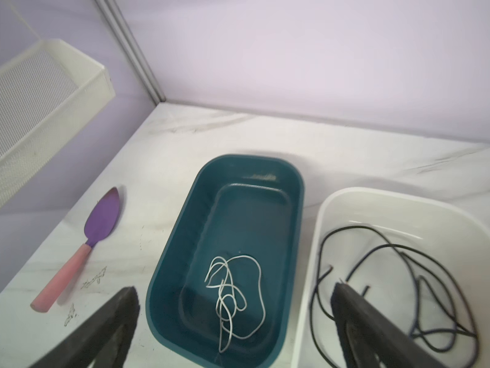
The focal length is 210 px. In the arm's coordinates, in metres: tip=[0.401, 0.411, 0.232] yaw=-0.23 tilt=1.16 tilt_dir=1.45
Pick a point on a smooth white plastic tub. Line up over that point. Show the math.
Smooth white plastic tub: at (423, 224)
Where the gripper would land: (272, 330)
Gap right in the image ≈ 0.192 m
Gap up in the image ≈ 0.091 m
Image right, in the arm's axes = (cos(yaw), sin(yaw)) = (cos(-0.23), sin(-0.23)) = (0.974, -0.228)
Image up, in the arm's axes = (-sin(yaw), cos(yaw)) = (0.228, 0.974)
Move = gap right * image right + gap up * image up = 0.192 * (0.974, -0.228) + 0.091 * (0.228, 0.974) = (0.208, 0.045) m
Goal = tip + move = (0.401, 0.411) + (0.208, 0.045) = (0.609, 0.456) m
Length of the move = sqrt(0.208^2 + 0.045^2) = 0.213 m
Lined up already (within 0.02 m)? 0.213 >= 0.02, so no
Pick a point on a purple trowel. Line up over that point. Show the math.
Purple trowel: at (100, 223)
Where the gripper would land: (272, 330)
Gap right in the image ≈ -0.309 m
Gap up in the image ≈ 0.169 m
Image right, in the arm's axes = (cos(yaw), sin(yaw)) = (cos(-0.23), sin(-0.23)) = (0.974, -0.228)
Image up, in the arm's axes = (-sin(yaw), cos(yaw)) = (0.228, 0.974)
Move = gap right * image right + gap up * image up = -0.309 * (0.974, -0.228) + 0.169 * (0.228, 0.974) = (-0.262, 0.235) m
Goal = tip + move = (0.401, 0.411) + (-0.262, 0.235) = (0.139, 0.646) m
Length of the move = sqrt((-0.262)^2 + 0.235^2) = 0.352 m
Lined up already (within 0.02 m)? 0.352 >= 0.02, so no
